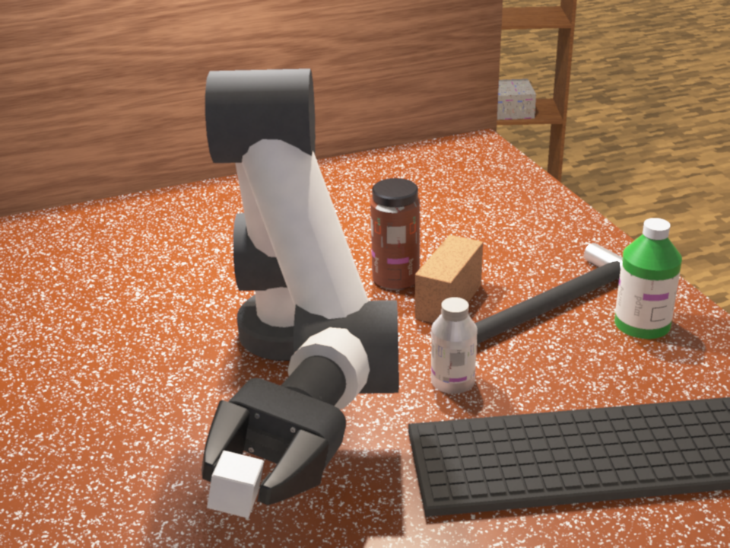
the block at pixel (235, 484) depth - 75.4 cm.
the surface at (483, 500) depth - 95.8 cm.
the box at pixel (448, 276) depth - 121.5 cm.
